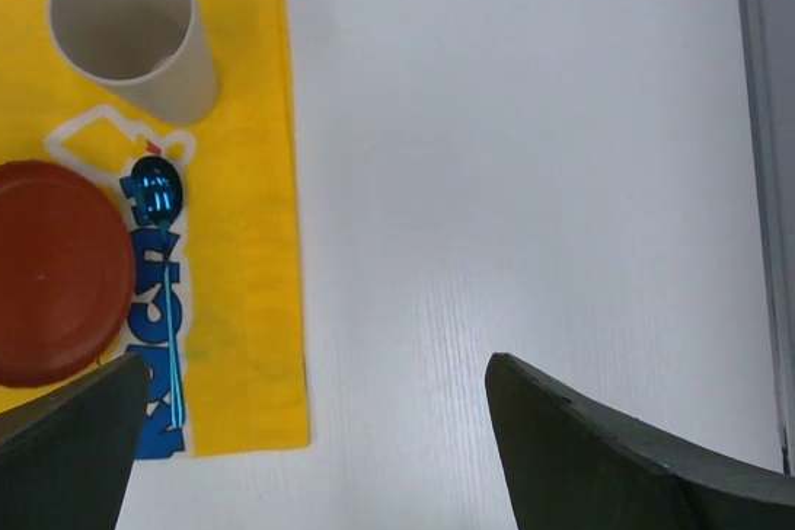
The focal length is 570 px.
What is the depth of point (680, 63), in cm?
44.7
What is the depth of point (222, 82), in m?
0.45
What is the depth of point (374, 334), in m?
0.45
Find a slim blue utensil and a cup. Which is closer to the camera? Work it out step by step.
Slim blue utensil: pixel (159, 187), depth ≈ 42.7 cm
Cup: pixel (123, 8), depth ≈ 37.6 cm
Comparison: 37.6 < 42.7
Closer: cup
